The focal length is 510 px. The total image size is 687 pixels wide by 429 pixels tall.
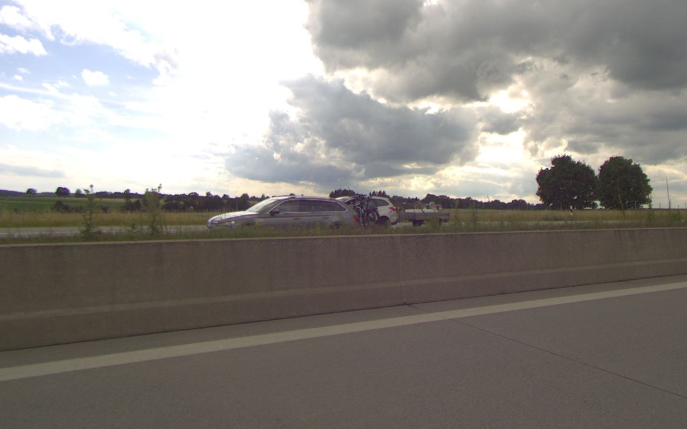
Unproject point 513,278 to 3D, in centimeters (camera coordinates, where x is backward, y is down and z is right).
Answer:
(-812, 97, 268)

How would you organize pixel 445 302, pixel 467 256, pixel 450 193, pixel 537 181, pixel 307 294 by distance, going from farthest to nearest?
pixel 537 181
pixel 450 193
pixel 467 256
pixel 445 302
pixel 307 294

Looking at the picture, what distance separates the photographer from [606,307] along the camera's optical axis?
22.2 feet

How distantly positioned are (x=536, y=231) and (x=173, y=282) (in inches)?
232

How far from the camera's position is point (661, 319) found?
623cm

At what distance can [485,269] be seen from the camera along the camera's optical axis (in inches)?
310

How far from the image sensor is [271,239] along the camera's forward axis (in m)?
6.14

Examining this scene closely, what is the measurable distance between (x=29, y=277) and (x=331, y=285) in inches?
129

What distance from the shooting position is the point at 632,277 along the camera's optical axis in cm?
925

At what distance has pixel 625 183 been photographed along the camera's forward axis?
2477 inches

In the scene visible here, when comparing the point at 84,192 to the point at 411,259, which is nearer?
the point at 84,192

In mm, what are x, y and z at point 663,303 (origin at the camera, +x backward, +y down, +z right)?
(-7178, 1184, 4455)

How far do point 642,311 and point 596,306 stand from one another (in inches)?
20.9

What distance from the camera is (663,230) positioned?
1057cm

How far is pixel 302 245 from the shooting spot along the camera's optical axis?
6.33 meters

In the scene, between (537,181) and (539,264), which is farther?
(537,181)

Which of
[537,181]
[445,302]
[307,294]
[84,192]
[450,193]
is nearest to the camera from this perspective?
[84,192]

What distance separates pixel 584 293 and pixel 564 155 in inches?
2182

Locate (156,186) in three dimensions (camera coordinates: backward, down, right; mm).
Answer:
(-6437, -338, -2359)

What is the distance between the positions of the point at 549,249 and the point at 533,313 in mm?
2634

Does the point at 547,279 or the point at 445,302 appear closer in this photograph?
the point at 445,302

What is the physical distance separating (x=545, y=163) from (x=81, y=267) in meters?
61.6

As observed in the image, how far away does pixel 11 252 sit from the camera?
15.6 feet
